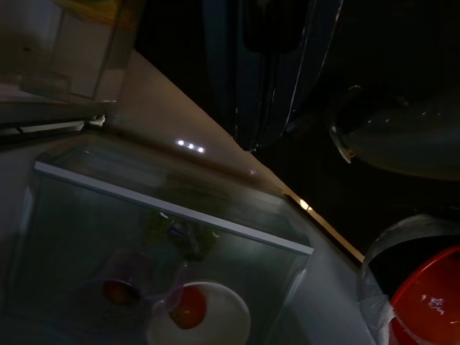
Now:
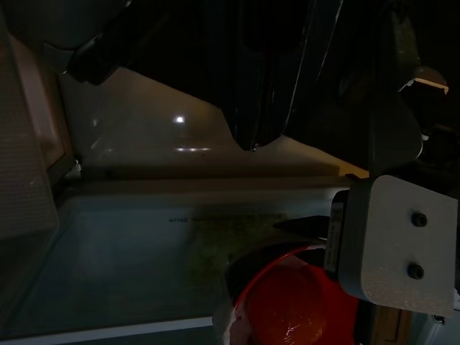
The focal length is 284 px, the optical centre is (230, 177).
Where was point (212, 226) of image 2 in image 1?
[175, 182]
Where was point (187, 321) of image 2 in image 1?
[146, 194]
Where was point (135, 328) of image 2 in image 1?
[117, 187]
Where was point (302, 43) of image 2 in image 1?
on the gripper
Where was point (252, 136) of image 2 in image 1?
on the gripper
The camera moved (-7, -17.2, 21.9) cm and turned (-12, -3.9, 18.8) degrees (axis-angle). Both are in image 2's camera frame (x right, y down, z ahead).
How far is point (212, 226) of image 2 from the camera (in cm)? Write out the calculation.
In image 1: (175, 182)
Lens distortion: small
Without the rotation = (175, 182) rotated by (12, 3.9, -18.8) degrees = (189, 138)
Disparity in y = 138 - 226 = -88 px
Pixels from centre = 138 - 177 = -39 px
Depth = (focal length * move down - pixels from centre * move ahead) / disparity = (284 * (-17.2) - (-39) * 21.9) / (-88) = (-4884.8 - (-854.1)) / (-88) = -4030.7 / (-88) = 45.8 cm
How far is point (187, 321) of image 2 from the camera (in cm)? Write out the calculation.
In image 1: (146, 194)
Lens distortion: small
Without the rotation = (146, 194) rotated by (12, 3.9, -18.8) degrees = (167, 158)
Disparity in y = 158 - 321 = -163 px
Pixels from centre = 158 - 177 = -19 px
Depth = (focal length * move down - pixels from centre * move ahead) / disparity = (284 * (-17.2) - (-19) * 21.9) / (-163) = (-4884.8 - (-416.1)) / (-163) = -4468.7 / (-163) = 27.4 cm
